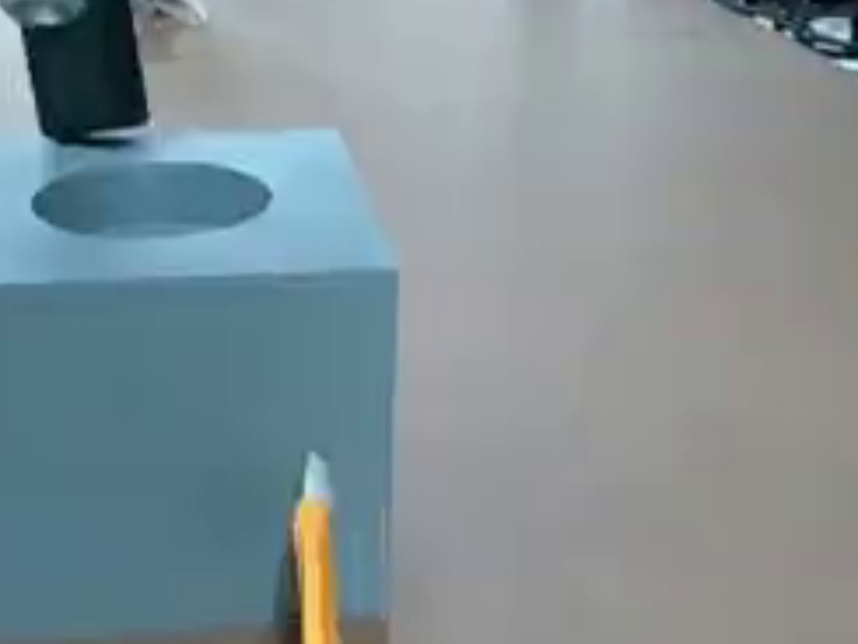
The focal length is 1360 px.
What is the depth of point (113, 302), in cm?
23.9
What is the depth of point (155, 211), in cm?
29.5
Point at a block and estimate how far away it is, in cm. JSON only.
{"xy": [155, 316], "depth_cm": 24.2}
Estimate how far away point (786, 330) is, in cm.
43.3
